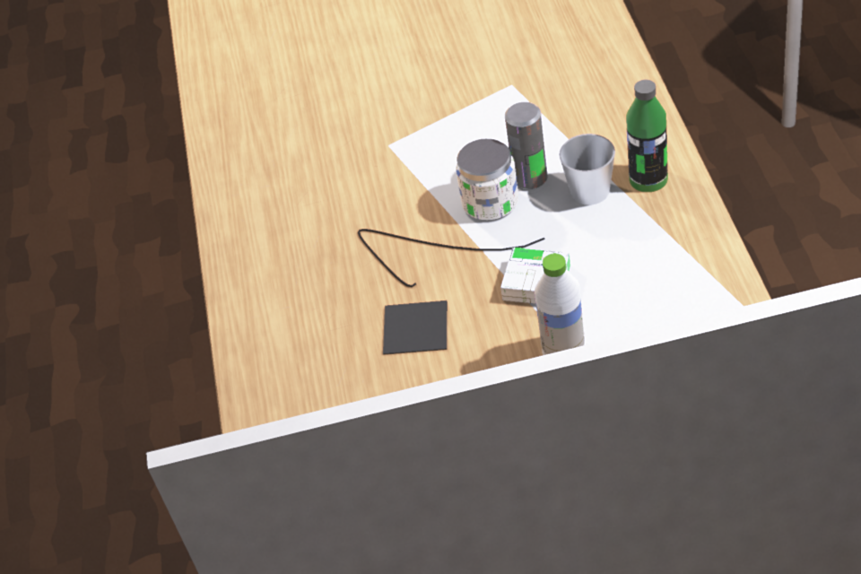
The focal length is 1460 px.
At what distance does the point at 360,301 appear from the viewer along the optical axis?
2.085 meters

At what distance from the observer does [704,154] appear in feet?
10.054

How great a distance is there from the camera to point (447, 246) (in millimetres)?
2131

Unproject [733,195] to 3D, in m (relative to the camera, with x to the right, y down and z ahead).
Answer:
(0.617, -0.185, 2.972)

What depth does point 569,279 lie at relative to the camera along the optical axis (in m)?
1.865

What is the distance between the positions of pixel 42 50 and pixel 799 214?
1.906 meters

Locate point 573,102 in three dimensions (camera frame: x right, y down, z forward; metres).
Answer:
(0.226, -0.292, 2.310)

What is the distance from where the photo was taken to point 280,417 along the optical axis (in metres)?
1.963

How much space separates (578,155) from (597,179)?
0.070 meters

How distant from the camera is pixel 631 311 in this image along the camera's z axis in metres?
2.003

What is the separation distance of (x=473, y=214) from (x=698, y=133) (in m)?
1.105

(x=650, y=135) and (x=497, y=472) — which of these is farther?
(x=650, y=135)

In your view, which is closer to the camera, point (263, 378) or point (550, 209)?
point (263, 378)

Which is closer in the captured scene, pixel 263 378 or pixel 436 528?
pixel 436 528

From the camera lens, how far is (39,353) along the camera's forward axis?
2.944m

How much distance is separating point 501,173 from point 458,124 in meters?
0.241

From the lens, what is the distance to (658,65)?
327.6cm
